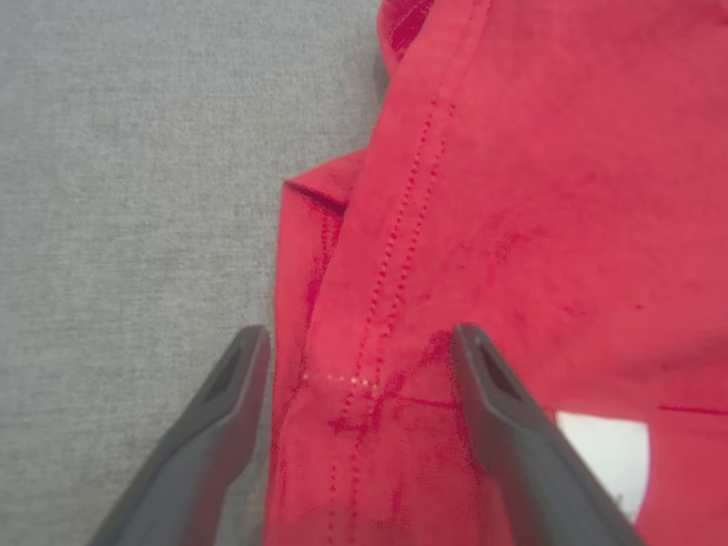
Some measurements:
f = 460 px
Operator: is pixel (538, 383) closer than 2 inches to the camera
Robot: no
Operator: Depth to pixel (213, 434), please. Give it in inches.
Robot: 3 inches
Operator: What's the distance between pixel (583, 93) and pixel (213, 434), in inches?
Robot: 5 inches
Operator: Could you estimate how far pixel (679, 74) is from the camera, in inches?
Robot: 5 inches
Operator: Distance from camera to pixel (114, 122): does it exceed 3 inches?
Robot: yes
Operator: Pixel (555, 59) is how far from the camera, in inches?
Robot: 5 inches
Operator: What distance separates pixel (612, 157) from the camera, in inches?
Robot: 5 inches
